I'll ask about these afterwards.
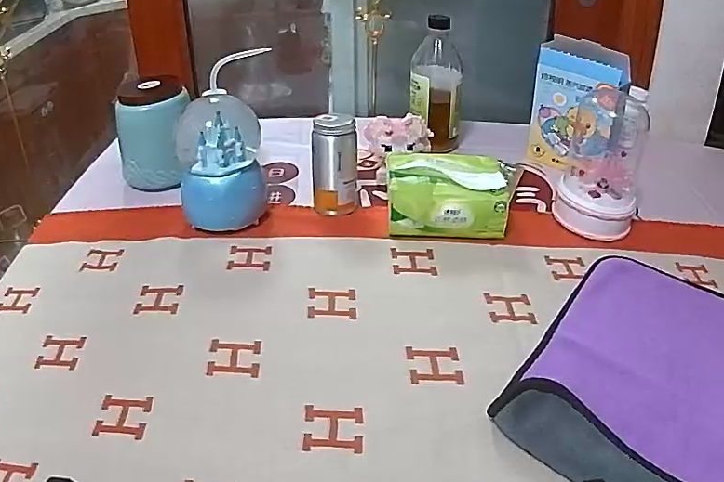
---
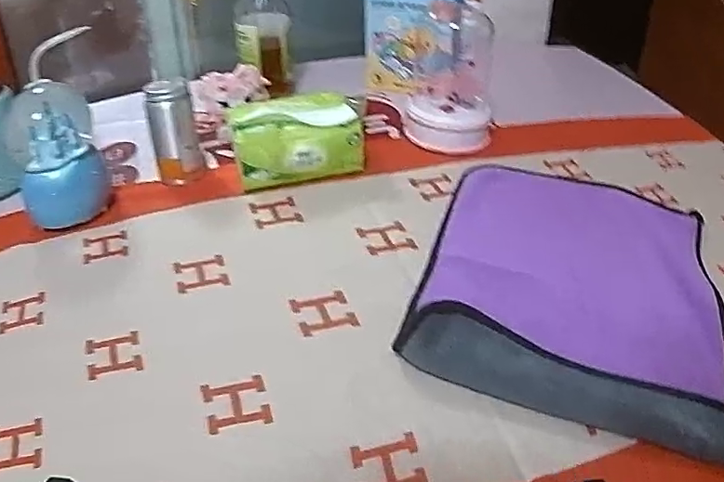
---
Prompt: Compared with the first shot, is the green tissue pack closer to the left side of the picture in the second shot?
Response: yes

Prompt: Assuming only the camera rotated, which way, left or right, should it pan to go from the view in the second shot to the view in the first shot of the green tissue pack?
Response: left

